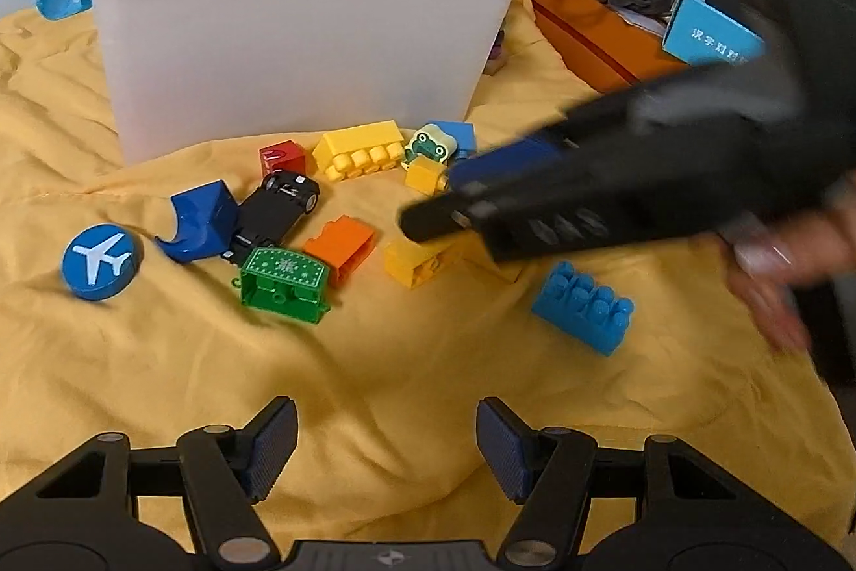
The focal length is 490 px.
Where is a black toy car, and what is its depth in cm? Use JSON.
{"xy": [276, 210], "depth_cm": 22.2}
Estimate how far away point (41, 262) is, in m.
0.187
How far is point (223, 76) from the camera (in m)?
0.219
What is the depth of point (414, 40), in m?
0.245
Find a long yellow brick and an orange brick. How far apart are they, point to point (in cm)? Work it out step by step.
Long yellow brick: pixel (364, 149), depth ≈ 25.0 cm
Orange brick: pixel (341, 246), depth ≈ 21.5 cm
Offset in the image plane ≈ 5.7 cm
Depth offset = 25.0 - 21.5 = 3.5 cm
Total distance = sqrt(offset in the image plane^2 + depth offset^2) = sqrt(5.7^2 + 3.5^2) = 6.7 cm
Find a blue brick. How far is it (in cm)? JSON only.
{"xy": [582, 308], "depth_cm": 21.3}
